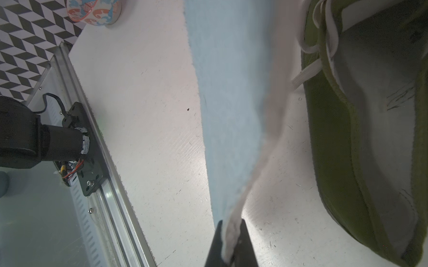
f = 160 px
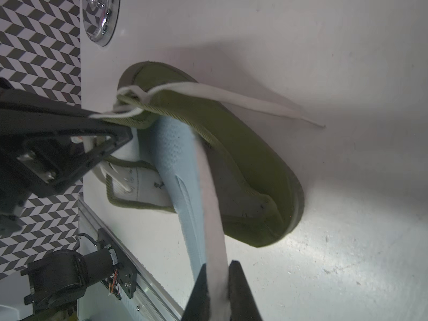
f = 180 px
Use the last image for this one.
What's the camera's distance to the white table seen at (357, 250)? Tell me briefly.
The white table seen at (357, 250) sits about 0.138 m away.
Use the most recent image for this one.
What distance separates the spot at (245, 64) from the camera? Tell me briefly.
About 0.179 m.
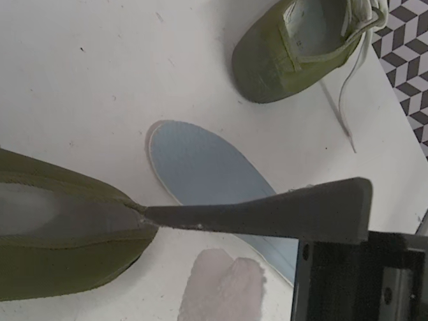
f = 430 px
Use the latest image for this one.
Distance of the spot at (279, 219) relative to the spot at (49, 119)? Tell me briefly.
It comes to 0.234 m.
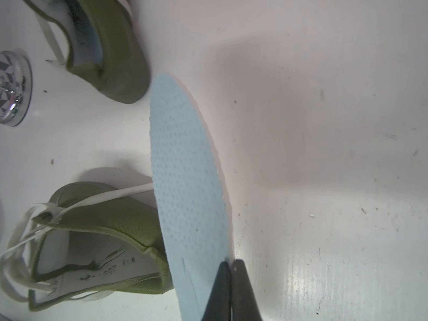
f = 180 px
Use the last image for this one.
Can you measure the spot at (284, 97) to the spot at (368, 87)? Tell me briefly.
Approximately 0.069 m.
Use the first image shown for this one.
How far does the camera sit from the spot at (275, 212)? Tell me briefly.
Its depth is about 0.183 m.
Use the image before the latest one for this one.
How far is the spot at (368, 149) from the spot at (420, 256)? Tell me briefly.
Estimated: 0.465 m.
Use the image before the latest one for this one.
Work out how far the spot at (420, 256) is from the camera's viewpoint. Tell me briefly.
Close to 0.141 m.
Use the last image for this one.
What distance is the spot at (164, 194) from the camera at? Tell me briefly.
0.141 m or so.
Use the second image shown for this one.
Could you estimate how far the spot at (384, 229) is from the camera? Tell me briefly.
Depth: 0.129 m.
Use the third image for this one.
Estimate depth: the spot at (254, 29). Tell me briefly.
Around 0.429 m.
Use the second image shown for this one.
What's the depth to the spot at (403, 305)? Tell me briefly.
0.126 m, roughly.
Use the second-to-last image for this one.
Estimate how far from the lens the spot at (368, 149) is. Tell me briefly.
Looks like 0.584 m.
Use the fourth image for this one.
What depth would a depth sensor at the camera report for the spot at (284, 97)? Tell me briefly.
About 0.185 m.
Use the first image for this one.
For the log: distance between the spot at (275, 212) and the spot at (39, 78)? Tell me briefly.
My estimate is 0.697 m.
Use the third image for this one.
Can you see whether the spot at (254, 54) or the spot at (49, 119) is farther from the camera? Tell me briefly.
The spot at (254, 54) is the more distant one.
